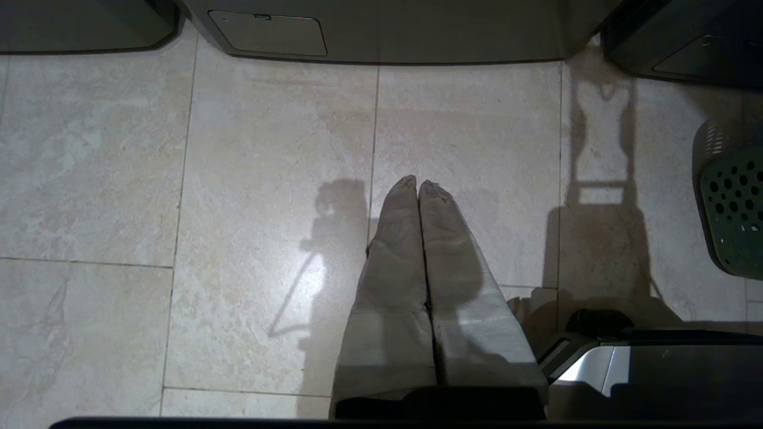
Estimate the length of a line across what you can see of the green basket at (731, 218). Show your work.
Real span ~ 19.9 cm
Edge pixels: (731, 154), (731, 273)
Span in pixels = 273 - 154 = 119 px
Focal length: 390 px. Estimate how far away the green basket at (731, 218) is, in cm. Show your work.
Depth = focal length * real span / span in pixels = 390 * 19.9 / 119 = 65.2 cm
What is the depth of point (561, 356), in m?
0.439
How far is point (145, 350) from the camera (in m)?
0.661
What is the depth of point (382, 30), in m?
0.579
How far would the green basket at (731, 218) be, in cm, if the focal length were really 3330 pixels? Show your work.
Depth = focal length * real span / span in pixels = 3330 * 19.9 / 119 = 556.9 cm
